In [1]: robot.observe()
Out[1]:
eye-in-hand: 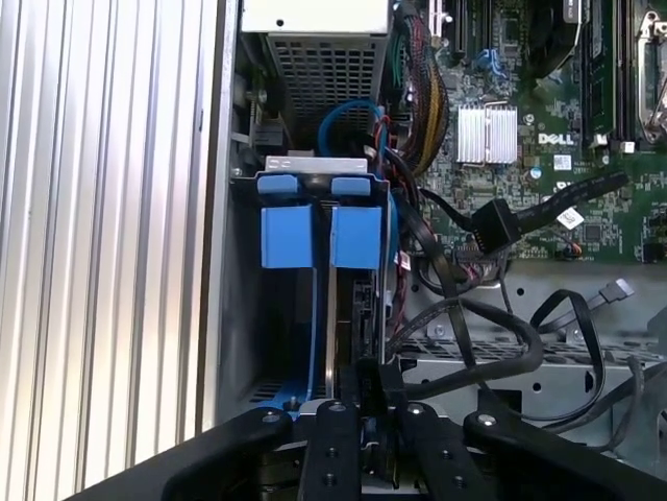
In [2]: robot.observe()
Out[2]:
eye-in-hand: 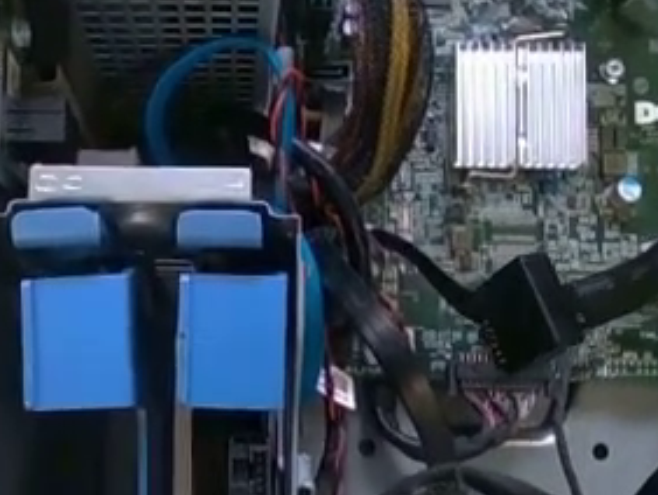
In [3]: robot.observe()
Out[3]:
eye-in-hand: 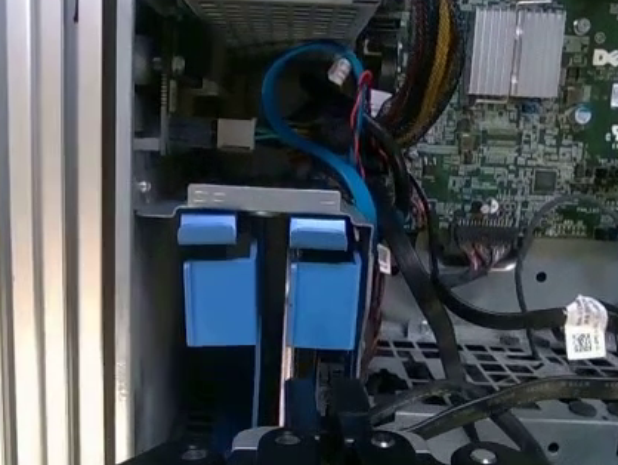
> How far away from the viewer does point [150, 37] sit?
169 millimetres
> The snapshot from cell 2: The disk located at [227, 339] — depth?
177 millimetres
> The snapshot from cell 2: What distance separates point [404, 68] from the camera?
253 millimetres
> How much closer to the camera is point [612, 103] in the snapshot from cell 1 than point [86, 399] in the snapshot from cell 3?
61 millimetres
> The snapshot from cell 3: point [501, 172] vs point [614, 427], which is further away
Point [501, 172]
